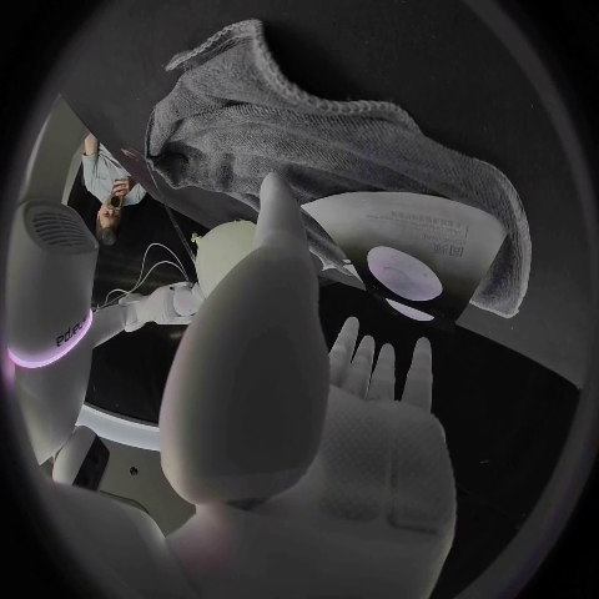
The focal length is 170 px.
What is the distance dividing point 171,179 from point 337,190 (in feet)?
0.490

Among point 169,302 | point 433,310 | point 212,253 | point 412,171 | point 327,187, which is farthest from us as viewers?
point 169,302

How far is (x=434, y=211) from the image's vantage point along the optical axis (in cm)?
7.0

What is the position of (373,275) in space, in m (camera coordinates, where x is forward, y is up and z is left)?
(0.188, 0.022, -0.085)

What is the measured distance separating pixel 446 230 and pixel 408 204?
0.086 ft

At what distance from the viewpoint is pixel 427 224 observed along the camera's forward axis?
0.262 feet

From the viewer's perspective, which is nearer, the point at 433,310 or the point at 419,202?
the point at 419,202

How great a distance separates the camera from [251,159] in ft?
0.366

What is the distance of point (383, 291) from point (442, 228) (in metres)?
0.141

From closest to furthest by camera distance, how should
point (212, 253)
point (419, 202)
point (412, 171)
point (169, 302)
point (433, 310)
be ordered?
point (412, 171)
point (419, 202)
point (433, 310)
point (212, 253)
point (169, 302)

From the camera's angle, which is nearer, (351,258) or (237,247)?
(351,258)

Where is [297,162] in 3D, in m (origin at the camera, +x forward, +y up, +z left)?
(0.085, 0.062, 0.002)

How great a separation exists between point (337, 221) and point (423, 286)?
0.329 feet

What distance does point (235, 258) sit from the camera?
0.825 feet

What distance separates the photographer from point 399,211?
0.087m

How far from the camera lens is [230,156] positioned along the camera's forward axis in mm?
116

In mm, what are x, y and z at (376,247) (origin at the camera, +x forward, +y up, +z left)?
(139, 36, -67)

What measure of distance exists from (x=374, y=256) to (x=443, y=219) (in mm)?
85

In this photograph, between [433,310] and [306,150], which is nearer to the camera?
[306,150]

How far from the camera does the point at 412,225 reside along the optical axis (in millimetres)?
90

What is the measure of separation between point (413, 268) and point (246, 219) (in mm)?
281

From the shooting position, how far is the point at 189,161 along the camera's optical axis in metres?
0.120

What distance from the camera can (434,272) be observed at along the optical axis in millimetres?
112
